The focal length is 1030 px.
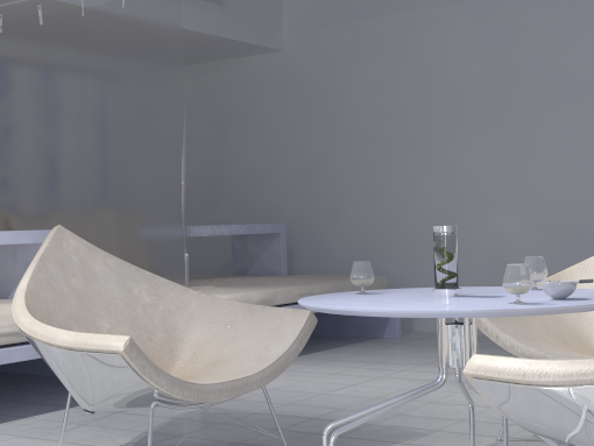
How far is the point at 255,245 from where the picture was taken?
7.11m

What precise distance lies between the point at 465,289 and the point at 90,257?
1181 mm

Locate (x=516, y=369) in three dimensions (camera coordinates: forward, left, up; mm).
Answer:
(1945, -399, -269)

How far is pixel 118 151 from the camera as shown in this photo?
5010 mm

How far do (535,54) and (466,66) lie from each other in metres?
0.45

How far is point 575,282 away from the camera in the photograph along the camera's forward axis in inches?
100.0

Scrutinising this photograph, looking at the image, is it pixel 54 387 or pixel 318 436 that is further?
pixel 54 387

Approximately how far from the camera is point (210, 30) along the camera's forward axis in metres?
6.75

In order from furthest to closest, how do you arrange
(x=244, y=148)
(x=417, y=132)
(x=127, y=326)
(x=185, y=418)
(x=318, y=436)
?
1. (x=244, y=148)
2. (x=417, y=132)
3. (x=185, y=418)
4. (x=318, y=436)
5. (x=127, y=326)

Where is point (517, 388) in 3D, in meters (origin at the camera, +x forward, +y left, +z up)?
(1.96, -0.40, -0.30)

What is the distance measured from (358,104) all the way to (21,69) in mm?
2641

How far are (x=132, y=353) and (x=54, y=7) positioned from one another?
3.63 metres

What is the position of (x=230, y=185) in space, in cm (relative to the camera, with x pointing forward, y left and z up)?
(779, 51, 28)

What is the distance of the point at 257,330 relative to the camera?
325 cm

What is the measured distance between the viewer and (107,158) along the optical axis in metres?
5.05

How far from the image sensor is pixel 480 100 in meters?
6.77

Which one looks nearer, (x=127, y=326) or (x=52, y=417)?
(x=127, y=326)

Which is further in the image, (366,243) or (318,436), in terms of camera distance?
(366,243)

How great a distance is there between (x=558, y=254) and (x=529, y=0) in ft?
5.19

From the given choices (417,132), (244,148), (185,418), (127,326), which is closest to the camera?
(127,326)

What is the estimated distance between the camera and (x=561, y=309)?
2.35 metres

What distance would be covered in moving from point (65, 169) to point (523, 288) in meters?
3.27

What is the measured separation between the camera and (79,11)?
16.8ft
